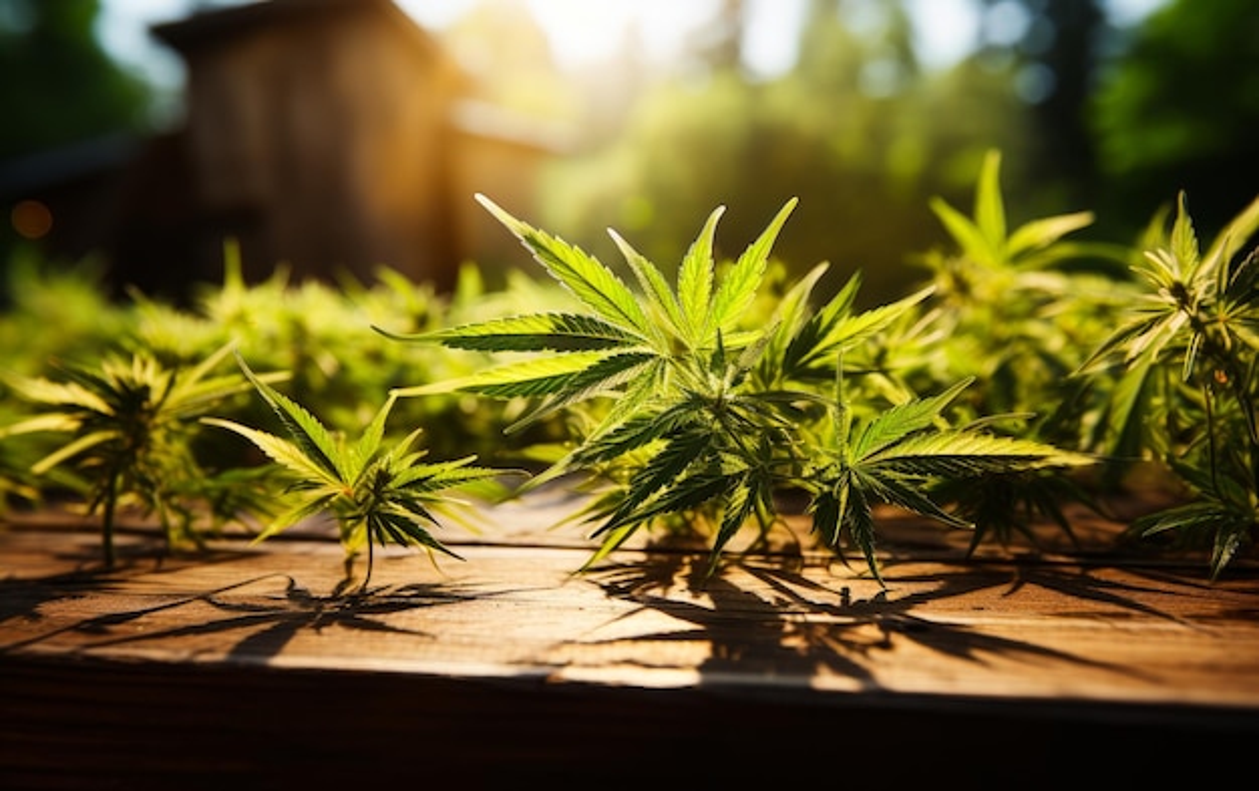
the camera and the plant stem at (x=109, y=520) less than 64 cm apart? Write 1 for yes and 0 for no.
1
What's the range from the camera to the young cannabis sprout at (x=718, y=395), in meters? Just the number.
0.327
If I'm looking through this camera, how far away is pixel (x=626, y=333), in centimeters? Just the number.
32.5
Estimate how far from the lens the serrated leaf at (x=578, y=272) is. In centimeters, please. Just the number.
31.4
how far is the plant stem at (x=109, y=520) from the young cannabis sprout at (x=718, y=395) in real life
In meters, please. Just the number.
0.250
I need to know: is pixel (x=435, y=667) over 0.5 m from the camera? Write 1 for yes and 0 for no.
0
